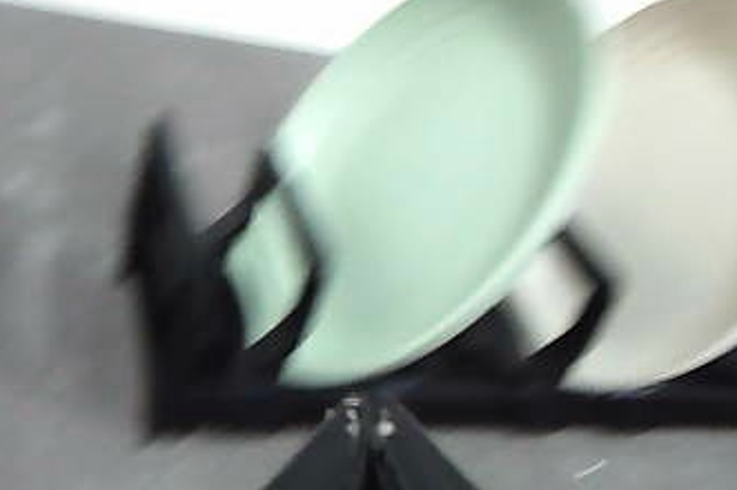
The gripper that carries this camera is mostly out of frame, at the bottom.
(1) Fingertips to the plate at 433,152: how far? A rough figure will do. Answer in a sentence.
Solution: The plate at 433,152 lies roughly 327 mm from the fingertips.
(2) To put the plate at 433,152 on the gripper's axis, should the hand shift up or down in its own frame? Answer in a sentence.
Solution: For pointing at the plate at 433,152, the required vertical shift in the tool frame is down.
